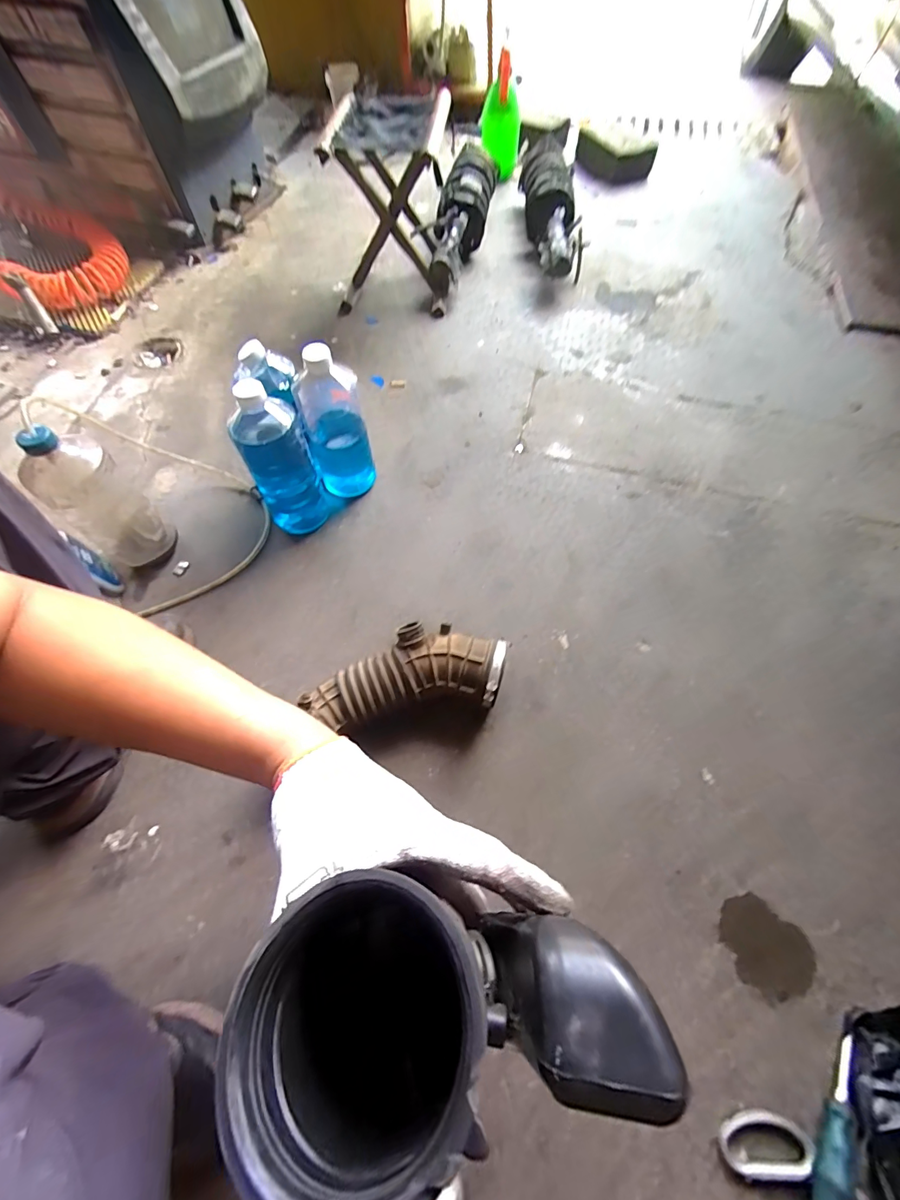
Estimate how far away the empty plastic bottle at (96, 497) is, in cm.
64.0
